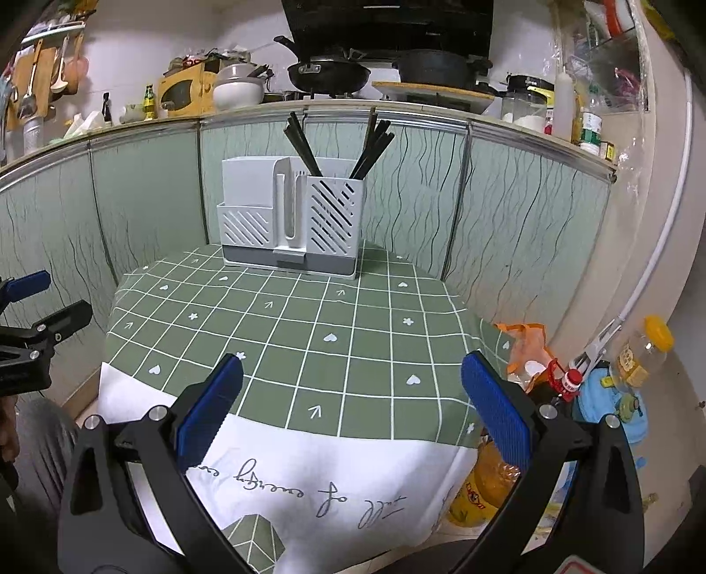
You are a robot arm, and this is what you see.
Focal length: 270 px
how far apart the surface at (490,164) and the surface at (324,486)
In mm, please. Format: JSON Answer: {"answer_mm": 691}
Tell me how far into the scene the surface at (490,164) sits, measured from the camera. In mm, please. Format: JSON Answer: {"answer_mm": 551}
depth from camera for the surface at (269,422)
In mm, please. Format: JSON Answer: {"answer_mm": 220}
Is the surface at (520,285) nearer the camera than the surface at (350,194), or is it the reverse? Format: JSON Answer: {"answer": "surface at (350,194)"}
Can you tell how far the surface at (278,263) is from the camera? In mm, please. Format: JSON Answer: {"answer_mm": 442}
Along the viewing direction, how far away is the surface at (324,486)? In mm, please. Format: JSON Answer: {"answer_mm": 168}
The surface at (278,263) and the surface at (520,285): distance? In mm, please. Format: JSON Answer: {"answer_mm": 642}
